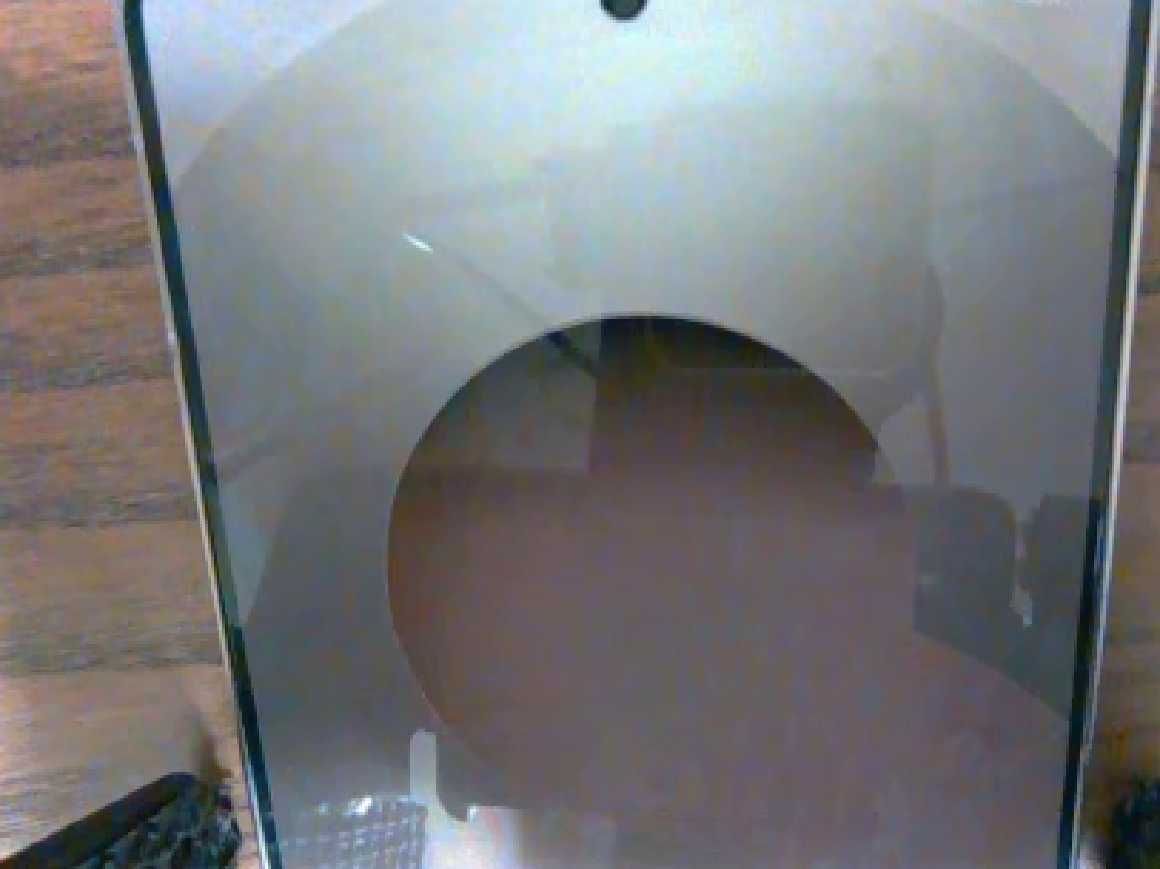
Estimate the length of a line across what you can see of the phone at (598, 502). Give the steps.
Real span ≈ 8.6 cm
Edge pixels: (200, 502), (1110, 502)
Span in pixels = 1110 - 200 = 910 px
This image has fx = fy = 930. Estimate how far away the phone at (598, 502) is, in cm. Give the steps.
Depth = focal length × real span / span in pixels = 930 × 8.6 / 910 = 8.8 cm
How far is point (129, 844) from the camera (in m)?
0.082
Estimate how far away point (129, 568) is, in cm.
9.0
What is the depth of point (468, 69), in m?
0.076
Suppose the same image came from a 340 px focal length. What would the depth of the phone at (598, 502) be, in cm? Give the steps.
Depth = focal length × real span / span in pixels = 340 × 8.6 / 910 = 3.2 cm
